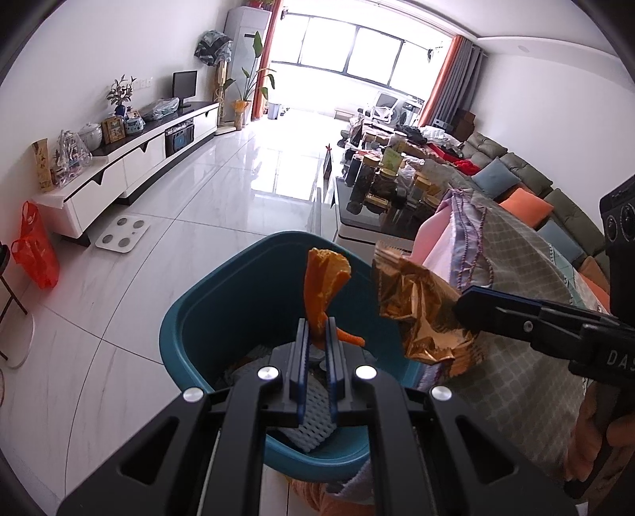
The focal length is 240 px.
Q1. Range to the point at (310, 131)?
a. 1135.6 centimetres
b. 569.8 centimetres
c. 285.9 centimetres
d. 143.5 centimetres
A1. c

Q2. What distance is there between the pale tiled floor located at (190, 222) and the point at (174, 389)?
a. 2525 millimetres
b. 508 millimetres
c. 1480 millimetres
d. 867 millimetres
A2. d

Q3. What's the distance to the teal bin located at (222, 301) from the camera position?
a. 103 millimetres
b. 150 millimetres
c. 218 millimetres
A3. c

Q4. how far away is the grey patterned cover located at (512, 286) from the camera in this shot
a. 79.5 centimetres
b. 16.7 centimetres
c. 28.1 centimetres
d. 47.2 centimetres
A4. b

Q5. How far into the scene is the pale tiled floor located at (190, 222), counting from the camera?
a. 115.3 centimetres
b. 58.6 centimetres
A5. a

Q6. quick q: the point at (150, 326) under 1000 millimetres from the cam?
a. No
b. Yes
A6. b

